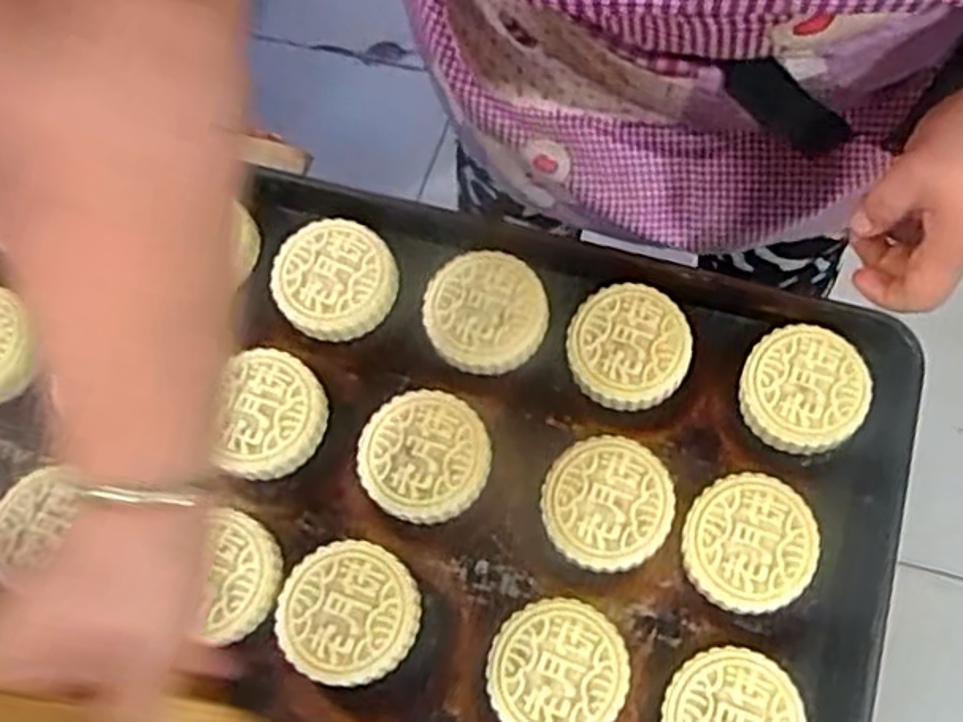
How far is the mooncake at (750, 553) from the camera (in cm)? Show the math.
Opposite edges: (750, 472), (750, 616)
Physical span: about 7.7 cm
Apparent span = 616 - 472 = 144 px
Focal length: about 930 px
Depth = focal length * physical span / apparent span = 930 * 7.7 / 144 = 49.7 cm
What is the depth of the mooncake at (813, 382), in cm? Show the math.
Opposite edges: (737, 392), (873, 392)
Physical span: about 7.7 cm
Apparent span = 873 - 737 = 136 px
Depth = focal length * physical span / apparent span = 930 * 7.7 / 136 = 52.7 cm
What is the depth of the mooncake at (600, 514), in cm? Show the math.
Opposite edges: (607, 435), (607, 575)
Physical span: about 7.6 cm
Apparent span = 575 - 435 = 140 px
Depth = focal length * physical span / apparent span = 930 * 7.6 / 140 = 50.5 cm
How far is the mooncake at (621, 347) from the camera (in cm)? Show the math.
Opposite edges: (629, 283), (629, 412)
Physical span: about 7.5 cm
Apparent span = 412 - 283 = 129 px
Depth = focal length * physical span / apparent span = 930 * 7.5 / 129 = 54.1 cm
